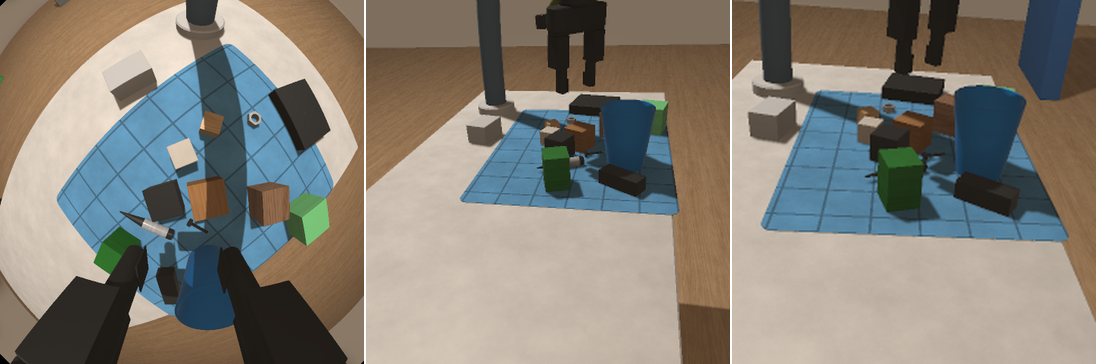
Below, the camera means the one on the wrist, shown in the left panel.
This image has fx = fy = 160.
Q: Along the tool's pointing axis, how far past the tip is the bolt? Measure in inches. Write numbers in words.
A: Five inches.
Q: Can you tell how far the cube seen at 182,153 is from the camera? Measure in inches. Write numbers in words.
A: Seven inches.
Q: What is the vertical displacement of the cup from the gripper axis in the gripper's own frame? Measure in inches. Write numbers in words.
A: Five inches down.
